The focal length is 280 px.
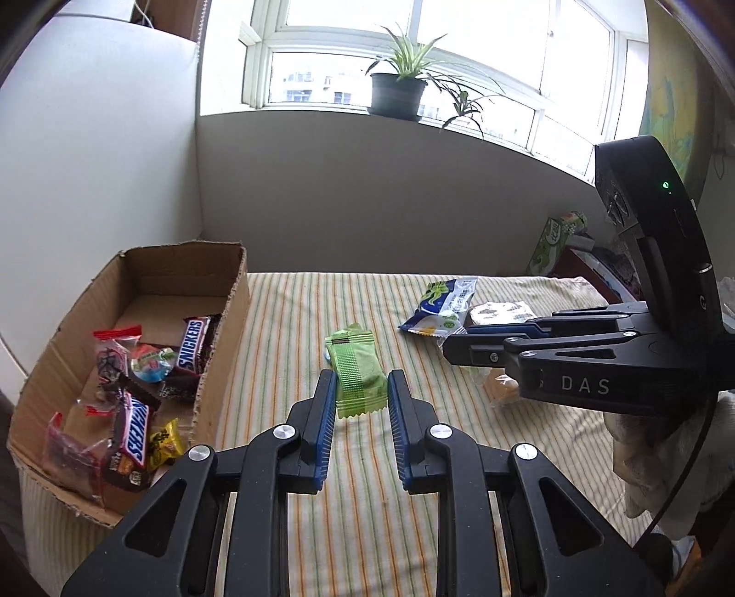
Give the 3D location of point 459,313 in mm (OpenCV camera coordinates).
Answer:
(94, 8, 262)

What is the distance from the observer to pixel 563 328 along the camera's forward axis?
13.8 centimetres

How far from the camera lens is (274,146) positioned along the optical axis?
1.887 ft

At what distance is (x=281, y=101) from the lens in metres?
1.081

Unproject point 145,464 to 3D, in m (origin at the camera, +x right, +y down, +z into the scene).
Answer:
(-0.141, 0.103, 0.121)

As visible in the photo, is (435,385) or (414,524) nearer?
(414,524)

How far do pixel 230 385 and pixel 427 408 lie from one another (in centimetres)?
17.5

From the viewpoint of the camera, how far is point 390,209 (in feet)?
2.406

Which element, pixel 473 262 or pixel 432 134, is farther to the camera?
pixel 473 262

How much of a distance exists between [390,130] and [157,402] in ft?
2.288

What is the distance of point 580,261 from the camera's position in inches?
27.61

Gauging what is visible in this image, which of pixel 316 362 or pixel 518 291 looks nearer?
pixel 316 362

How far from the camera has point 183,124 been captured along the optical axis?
43.2 cm

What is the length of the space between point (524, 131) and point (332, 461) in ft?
6.288

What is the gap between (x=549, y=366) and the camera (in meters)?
0.085

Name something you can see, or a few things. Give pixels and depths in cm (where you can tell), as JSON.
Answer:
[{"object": "potted plant", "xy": [397, 90], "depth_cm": 53.5}, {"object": "green carton", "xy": [554, 236], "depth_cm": 80.2}, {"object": "green wrapped snack", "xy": [357, 378], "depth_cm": 11.9}, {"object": "striped tablecloth", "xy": [294, 321], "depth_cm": 27.2}, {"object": "cardboard box", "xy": [231, 321]}]

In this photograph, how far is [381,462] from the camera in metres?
0.177

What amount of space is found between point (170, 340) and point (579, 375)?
0.968ft
